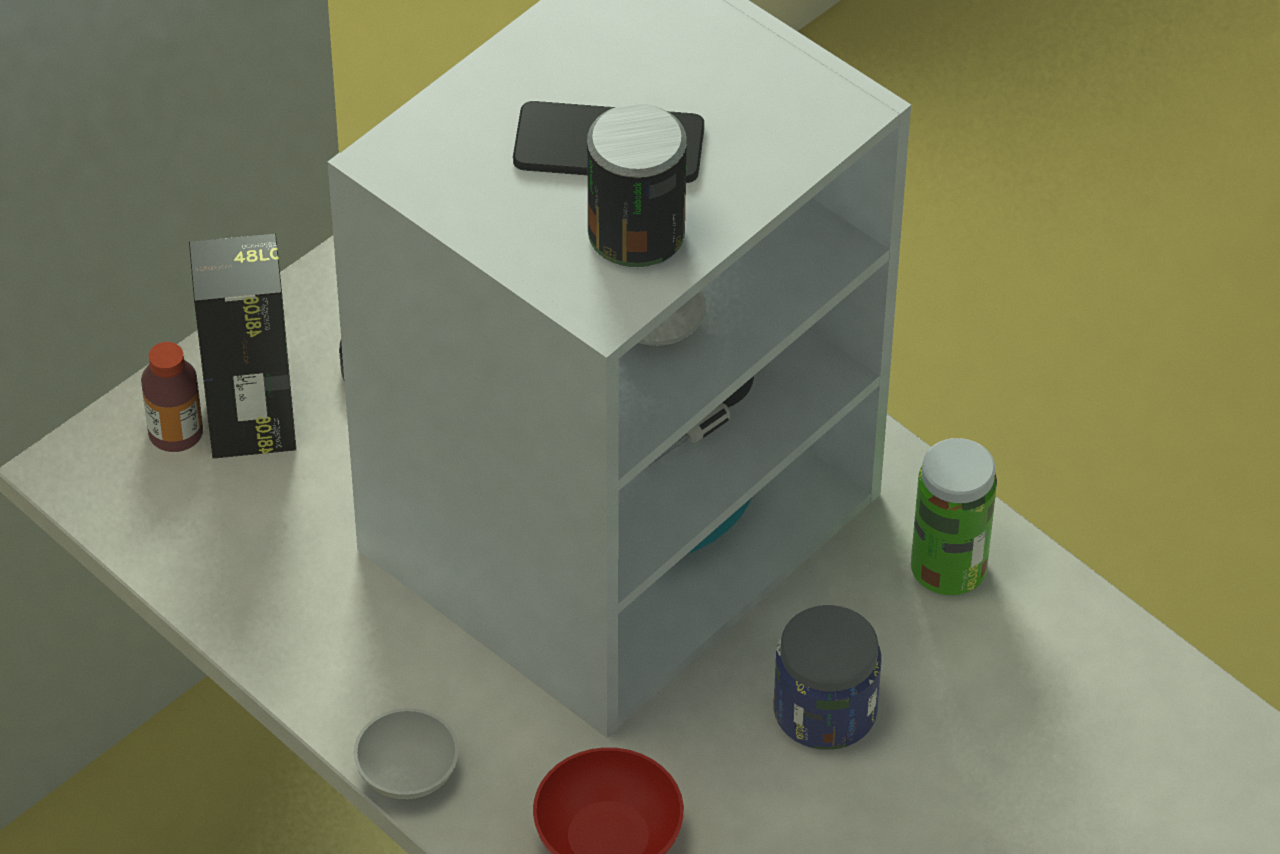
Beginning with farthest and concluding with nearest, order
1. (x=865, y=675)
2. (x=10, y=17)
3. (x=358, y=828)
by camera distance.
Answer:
(x=358, y=828), (x=10, y=17), (x=865, y=675)

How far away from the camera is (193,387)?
12.087ft

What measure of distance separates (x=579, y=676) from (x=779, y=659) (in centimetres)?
16.6

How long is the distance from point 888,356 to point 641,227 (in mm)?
443

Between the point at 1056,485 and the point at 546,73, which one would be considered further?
the point at 1056,485

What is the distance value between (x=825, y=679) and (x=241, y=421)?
588 millimetres

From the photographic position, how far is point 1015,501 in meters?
4.88

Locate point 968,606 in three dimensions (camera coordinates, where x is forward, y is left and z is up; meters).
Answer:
(3.628, -0.281, -0.153)

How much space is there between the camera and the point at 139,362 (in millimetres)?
4261

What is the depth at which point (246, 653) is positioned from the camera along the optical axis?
3.59 metres

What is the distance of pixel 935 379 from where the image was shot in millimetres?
4992

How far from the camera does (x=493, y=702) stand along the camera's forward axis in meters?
3.56

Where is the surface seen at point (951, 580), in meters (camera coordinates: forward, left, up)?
(3.612, -0.265, -0.131)

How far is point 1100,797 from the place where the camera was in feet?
11.50

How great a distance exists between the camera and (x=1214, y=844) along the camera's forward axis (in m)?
3.48

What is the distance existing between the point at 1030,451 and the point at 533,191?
69.13 inches

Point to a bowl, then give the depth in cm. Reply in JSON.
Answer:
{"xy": [608, 804], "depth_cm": 349.2}

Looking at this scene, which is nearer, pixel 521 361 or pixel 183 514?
pixel 521 361
